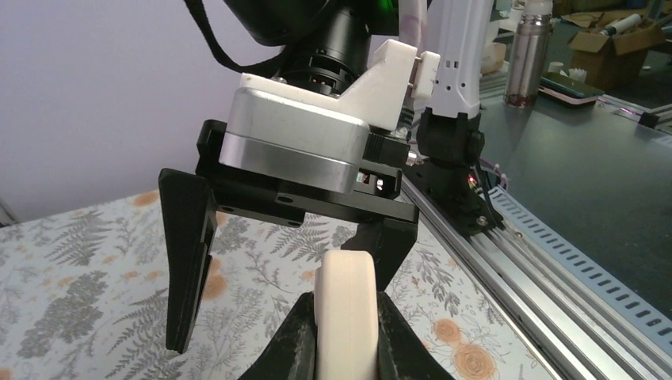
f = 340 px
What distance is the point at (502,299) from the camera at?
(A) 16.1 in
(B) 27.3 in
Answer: A
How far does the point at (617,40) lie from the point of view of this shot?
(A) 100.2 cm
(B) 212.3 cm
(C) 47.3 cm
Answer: B
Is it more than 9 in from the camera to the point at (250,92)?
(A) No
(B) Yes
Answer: A
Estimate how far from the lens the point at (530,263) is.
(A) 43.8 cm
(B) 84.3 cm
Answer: A
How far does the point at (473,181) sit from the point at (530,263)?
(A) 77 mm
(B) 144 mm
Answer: B
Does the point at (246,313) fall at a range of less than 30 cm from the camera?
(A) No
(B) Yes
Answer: A
